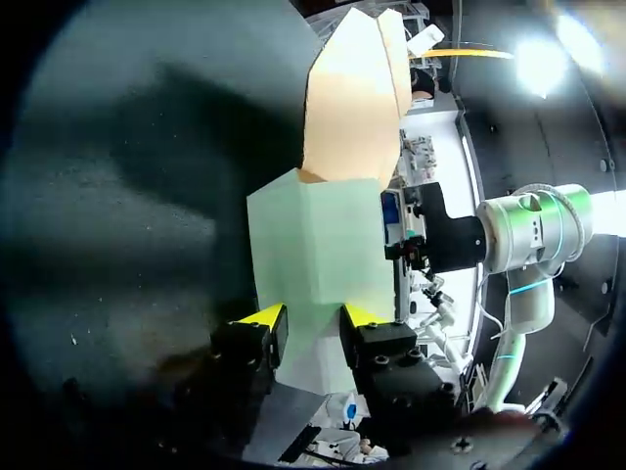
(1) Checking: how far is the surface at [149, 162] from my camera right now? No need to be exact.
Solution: 0.07 m
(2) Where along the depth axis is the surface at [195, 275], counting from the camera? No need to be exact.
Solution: 0.09 m
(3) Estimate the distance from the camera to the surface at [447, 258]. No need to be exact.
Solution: 0.20 m
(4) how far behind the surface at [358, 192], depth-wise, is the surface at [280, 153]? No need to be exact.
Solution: 0.05 m
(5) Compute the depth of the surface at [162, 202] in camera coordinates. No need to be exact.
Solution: 0.08 m
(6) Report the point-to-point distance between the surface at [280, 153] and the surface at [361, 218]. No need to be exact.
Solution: 0.10 m
